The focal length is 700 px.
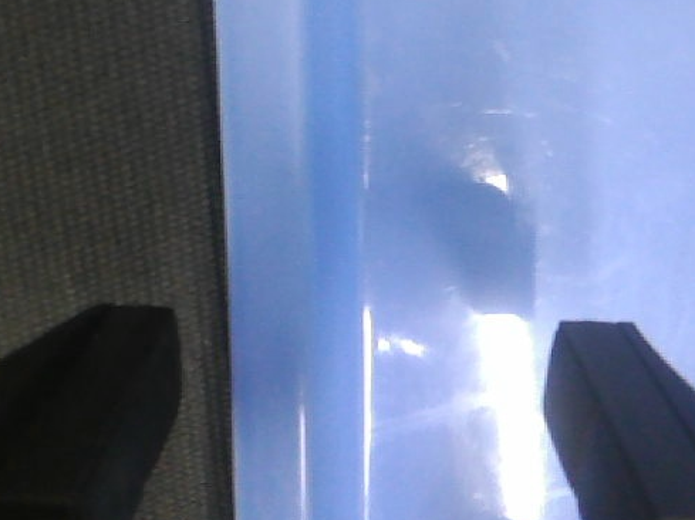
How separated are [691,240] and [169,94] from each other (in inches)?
4.61

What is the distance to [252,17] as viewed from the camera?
11.7cm

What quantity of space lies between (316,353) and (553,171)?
0.07 metres

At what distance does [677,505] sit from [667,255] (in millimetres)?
90

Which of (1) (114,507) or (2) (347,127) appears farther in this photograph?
(2) (347,127)

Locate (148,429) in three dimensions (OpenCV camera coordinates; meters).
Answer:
(-0.028, 0.024, 0.101)

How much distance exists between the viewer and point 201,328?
160mm

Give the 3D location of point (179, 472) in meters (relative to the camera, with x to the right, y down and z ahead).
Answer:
(-0.039, 0.049, 0.168)

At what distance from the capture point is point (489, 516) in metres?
0.17

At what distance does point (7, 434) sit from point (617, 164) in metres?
0.13

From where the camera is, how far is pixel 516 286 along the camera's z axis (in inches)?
6.22

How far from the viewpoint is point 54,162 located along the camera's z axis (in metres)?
0.15

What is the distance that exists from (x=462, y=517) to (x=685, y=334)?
0.218 feet

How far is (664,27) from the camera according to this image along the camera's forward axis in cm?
14.6

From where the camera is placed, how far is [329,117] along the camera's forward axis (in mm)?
139

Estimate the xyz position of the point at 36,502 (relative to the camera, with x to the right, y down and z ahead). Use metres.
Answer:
(-0.031, 0.024, 0.074)

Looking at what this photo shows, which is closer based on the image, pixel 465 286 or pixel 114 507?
pixel 114 507

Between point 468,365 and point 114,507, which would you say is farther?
point 468,365

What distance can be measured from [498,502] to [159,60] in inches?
4.96

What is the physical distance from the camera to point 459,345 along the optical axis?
15.9 centimetres

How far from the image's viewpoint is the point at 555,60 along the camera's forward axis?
149mm
